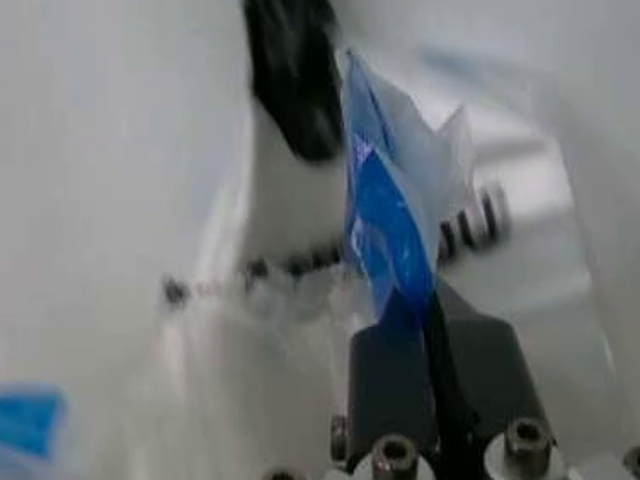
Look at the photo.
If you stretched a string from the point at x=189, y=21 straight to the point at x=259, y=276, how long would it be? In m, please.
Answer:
0.158 m
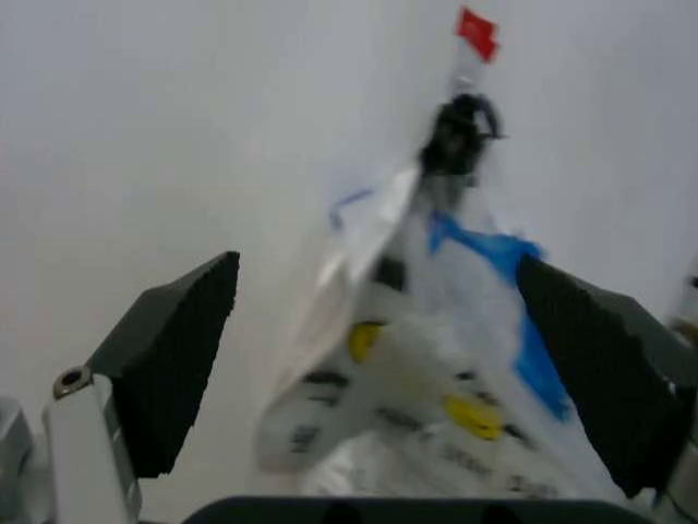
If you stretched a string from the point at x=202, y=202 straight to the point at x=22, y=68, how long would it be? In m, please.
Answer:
0.190 m
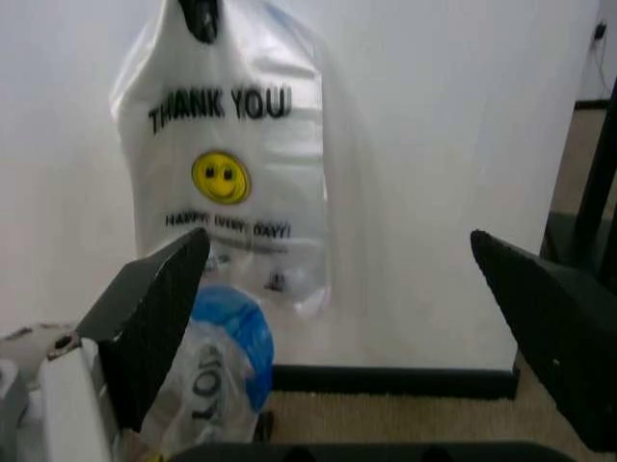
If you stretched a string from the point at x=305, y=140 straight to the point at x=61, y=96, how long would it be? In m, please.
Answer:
0.399 m
